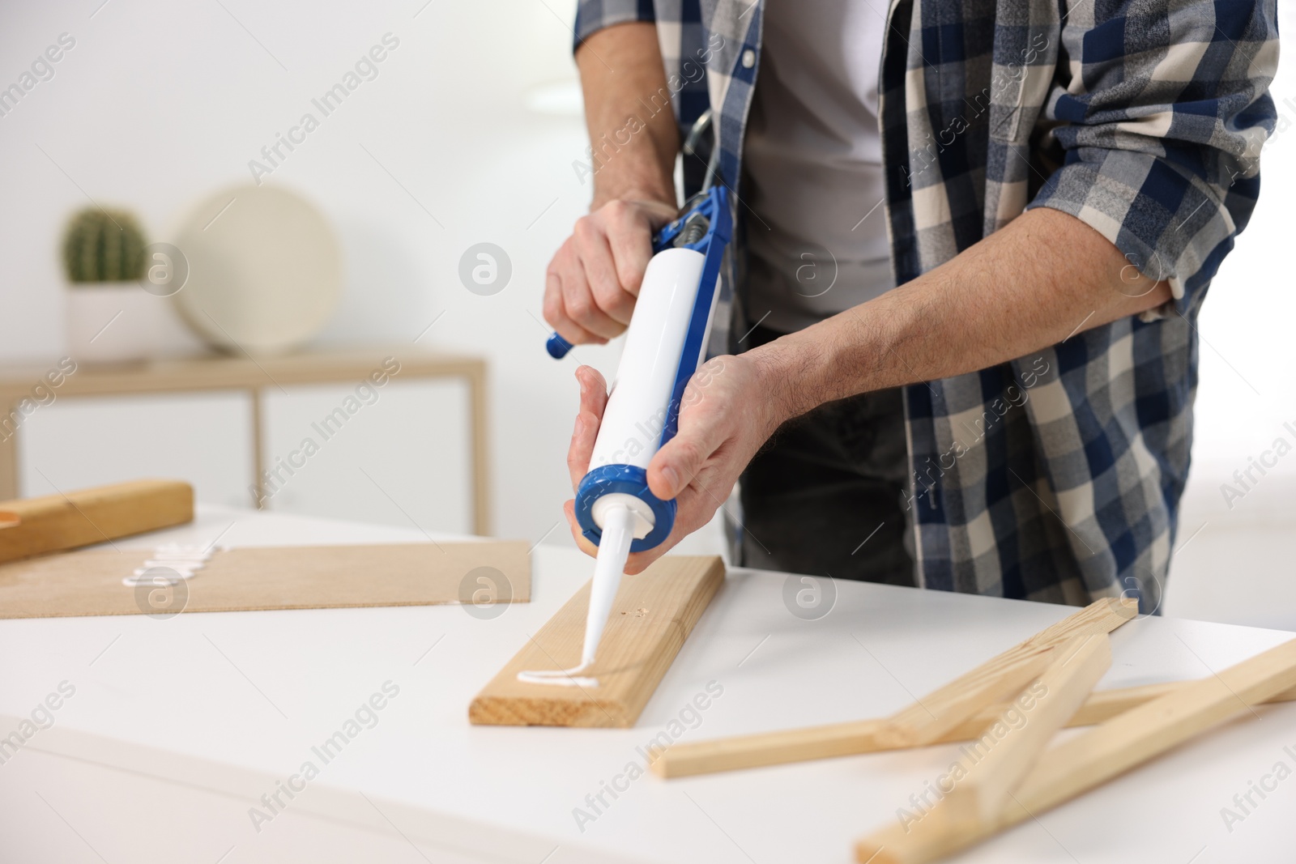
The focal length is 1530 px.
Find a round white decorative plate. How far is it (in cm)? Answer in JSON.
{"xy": [258, 270], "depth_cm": 241.7}
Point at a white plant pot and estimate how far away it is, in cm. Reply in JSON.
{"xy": [113, 321], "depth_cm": 224.8}
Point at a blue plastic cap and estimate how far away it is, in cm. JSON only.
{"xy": [630, 487], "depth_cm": 82.2}
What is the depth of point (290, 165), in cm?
257.2
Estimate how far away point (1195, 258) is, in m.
1.015
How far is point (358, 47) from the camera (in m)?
2.623
